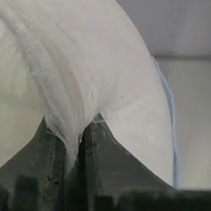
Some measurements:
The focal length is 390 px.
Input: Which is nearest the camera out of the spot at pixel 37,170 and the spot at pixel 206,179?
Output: spot at pixel 37,170
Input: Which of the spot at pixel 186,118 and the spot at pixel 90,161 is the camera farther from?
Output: spot at pixel 186,118
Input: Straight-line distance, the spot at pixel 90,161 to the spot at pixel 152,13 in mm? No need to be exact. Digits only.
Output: 654
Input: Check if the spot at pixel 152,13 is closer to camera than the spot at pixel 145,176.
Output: No
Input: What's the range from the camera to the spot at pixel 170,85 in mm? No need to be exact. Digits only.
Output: 800
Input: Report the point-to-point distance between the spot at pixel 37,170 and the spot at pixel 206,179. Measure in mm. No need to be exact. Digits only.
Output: 639
